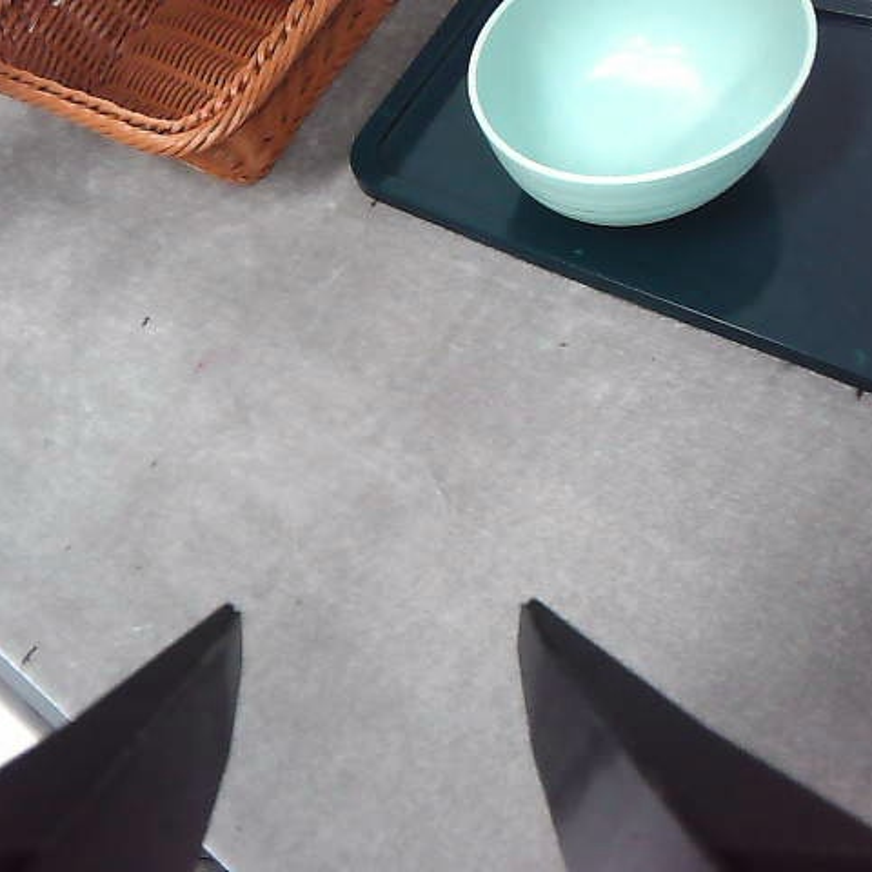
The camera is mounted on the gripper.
**Question:** What is the separation between the fingertips and the basket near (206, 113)? Answer in centimeters. Round it. Say it as you would aloud.
**Answer:** twenty-eight centimetres

**Question:** how much do we translate the arm in the plane normal to the approach direction to target the bowl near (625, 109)
Answer in centimeters. Round it. Say it as you would aloud.
**Answer:** right by eleven centimetres, then up by seven centimetres

**Question:** The dark teal rectangular plastic tray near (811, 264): left or right of the hand?
**Answer:** right

